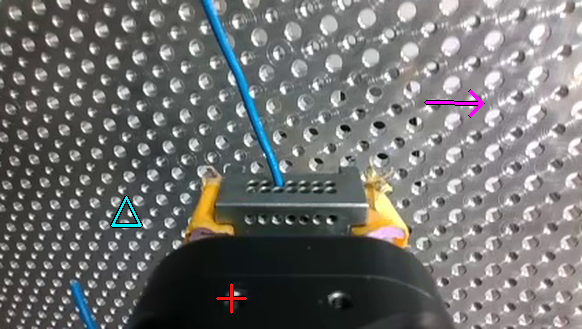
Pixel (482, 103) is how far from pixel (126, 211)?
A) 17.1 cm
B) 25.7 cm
B)
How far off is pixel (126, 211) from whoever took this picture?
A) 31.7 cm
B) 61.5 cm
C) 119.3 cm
A)
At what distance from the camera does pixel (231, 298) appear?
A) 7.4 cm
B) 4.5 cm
A)
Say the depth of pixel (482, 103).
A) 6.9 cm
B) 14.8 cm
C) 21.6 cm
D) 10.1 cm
C)
